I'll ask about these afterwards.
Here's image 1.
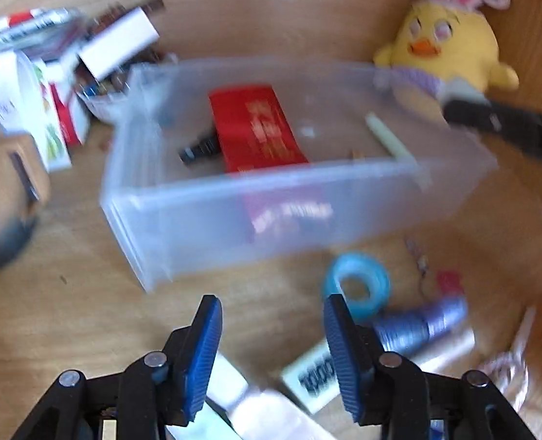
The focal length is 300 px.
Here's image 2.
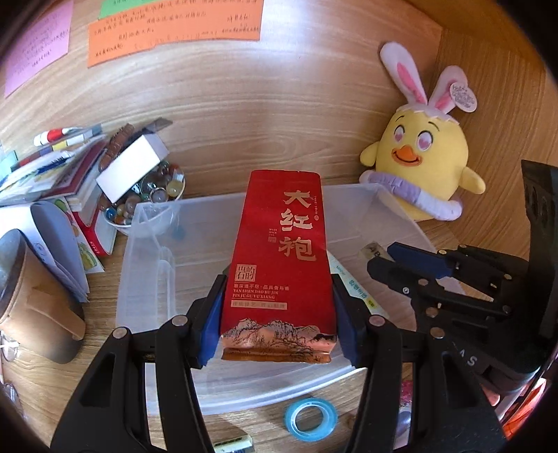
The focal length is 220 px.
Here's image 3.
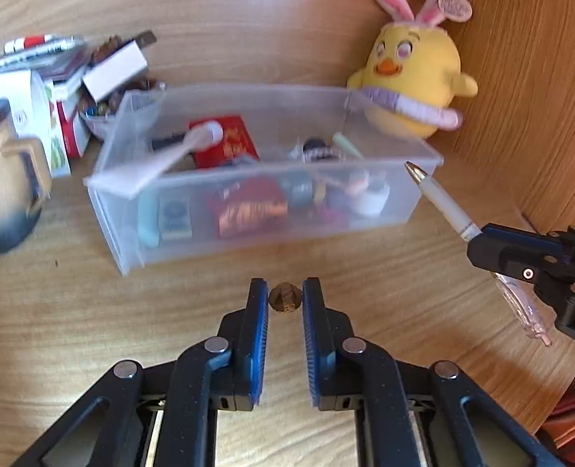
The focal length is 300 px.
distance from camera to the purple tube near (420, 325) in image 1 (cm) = 14.1
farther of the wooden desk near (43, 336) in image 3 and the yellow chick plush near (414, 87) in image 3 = yellow chick plush
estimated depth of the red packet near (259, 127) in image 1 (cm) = 21.5
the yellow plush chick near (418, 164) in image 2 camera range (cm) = 22.8
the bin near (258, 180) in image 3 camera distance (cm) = 17.4
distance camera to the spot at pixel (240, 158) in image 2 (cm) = 28.2
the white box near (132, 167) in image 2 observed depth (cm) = 16.7
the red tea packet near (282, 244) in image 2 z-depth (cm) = 12.2
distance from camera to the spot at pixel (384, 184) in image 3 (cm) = 21.7
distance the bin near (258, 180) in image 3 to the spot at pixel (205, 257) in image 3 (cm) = 7.6
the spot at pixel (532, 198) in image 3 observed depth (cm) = 29.3
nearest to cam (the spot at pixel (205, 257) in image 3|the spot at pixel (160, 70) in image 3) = spot at pixel (205, 257) in image 3
